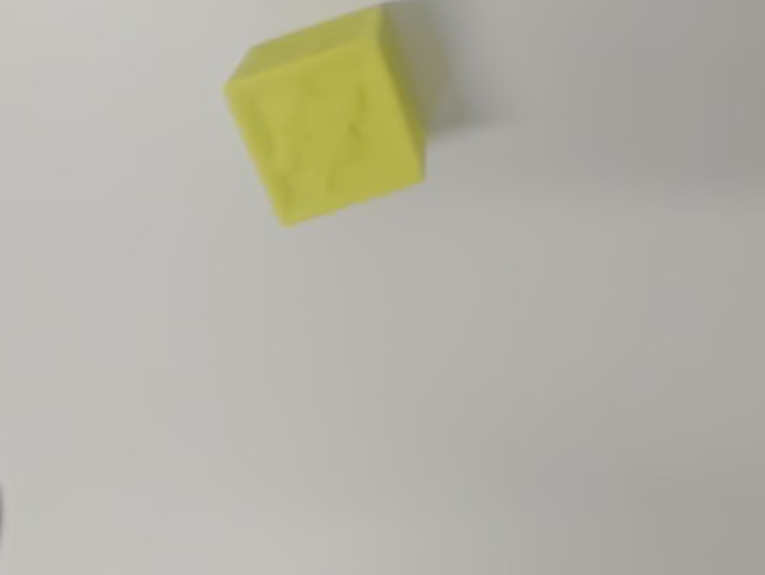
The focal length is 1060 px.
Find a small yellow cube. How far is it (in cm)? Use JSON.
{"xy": [322, 103], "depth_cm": 35.0}
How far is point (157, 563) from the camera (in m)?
0.48
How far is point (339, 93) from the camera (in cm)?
34.9
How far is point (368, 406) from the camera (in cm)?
45.0
